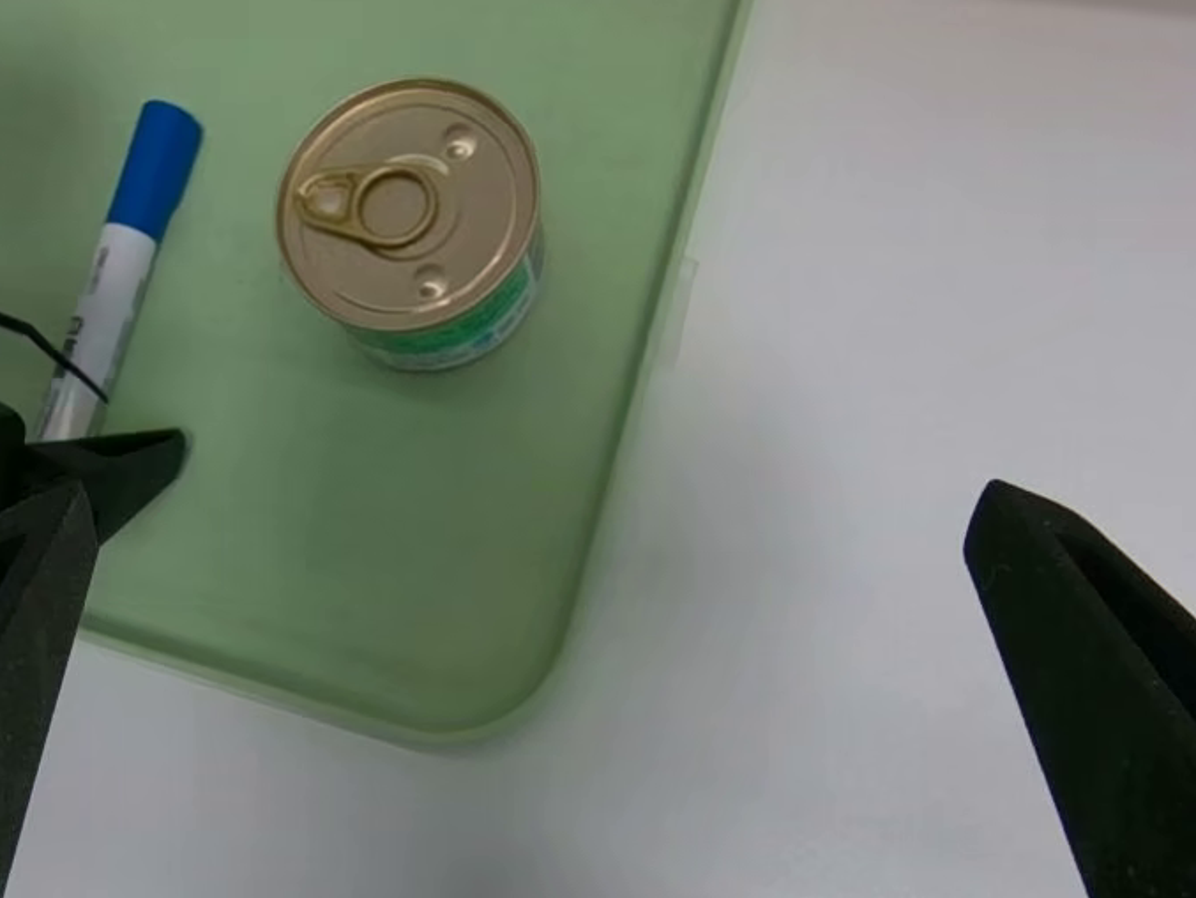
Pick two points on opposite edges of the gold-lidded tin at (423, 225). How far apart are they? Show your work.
True span ≈ 6.6 cm
Endpoints: (278, 225), (539, 225)
Span in the image = 539 - 278 = 261 px
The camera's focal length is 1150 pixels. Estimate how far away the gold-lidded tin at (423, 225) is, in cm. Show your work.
Depth = focal length * true span / span in the image = 1150 * 6.6 / 261 = 29.1 cm
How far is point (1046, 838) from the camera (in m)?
0.261
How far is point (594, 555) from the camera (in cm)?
29.3
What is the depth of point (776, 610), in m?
0.282
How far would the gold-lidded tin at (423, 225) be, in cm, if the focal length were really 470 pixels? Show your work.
Depth = focal length * true span / span in the image = 470 * 6.6 / 261 = 11.9 cm
